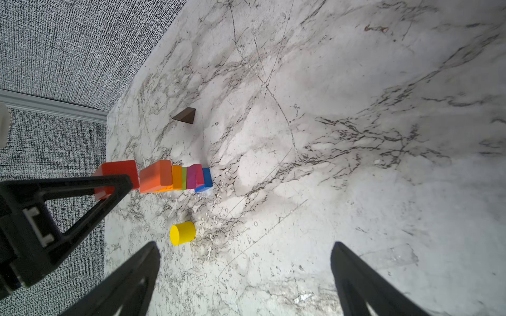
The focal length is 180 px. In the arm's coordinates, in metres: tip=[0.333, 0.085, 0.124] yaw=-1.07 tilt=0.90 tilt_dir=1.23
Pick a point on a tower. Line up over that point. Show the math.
Tower: at (186, 178)
Going straight down, the gripper lands at: (314, 218)
Offset right in the image ≈ -0.157 m
Offset up in the image ≈ 0.040 m
Image right, in the arm's axes = (cos(yaw), sin(yaw)) = (cos(-1.07), sin(-1.07)) = (0.480, -0.877)
Image up, in the arm's axes = (-sin(yaw), cos(yaw)) = (0.877, 0.480)
Move = offset right * image right + offset up * image up = -0.157 * (0.480, -0.877) + 0.040 * (0.877, 0.480) = (-0.040, 0.157) m
New position = tip + move = (0.333, 0.085) + (-0.040, 0.157) = (0.293, 0.242) m
Distance to move = sqrt((-0.040)^2 + 0.157^2) = 0.162 m
Lined up before moving (within 0.02 m)? 0.162 >= 0.02, so no
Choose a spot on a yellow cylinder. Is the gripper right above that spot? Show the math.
Yellow cylinder: at (182, 233)
Going straight down, the gripper lands at: (314, 218)
Offset right in the image ≈ -0.204 m
Offset up in the image ≈ -0.041 m
Image right, in the arm's axes = (cos(yaw), sin(yaw)) = (cos(-1.07), sin(-1.07)) = (0.480, -0.877)
Image up, in the arm's axes = (-sin(yaw), cos(yaw)) = (0.877, 0.480)
Move = offset right * image right + offset up * image up = -0.204 * (0.480, -0.877) + (-0.041) * (0.877, 0.480) = (-0.134, 0.159) m
New position = tip + move = (0.333, 0.085) + (-0.134, 0.159) = (0.199, 0.244) m
Distance to move = sqrt((-0.134)^2 + 0.159^2) = 0.208 m
Lined up (within 0.02 m)? 0.208 >= 0.02, so no
